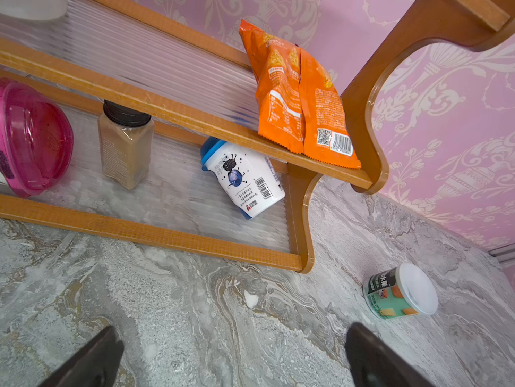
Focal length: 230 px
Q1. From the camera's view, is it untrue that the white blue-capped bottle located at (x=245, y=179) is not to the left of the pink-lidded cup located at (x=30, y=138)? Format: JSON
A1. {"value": "no"}

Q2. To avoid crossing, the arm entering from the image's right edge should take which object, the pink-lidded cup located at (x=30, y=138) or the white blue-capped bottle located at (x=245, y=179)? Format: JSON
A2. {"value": "the white blue-capped bottle"}

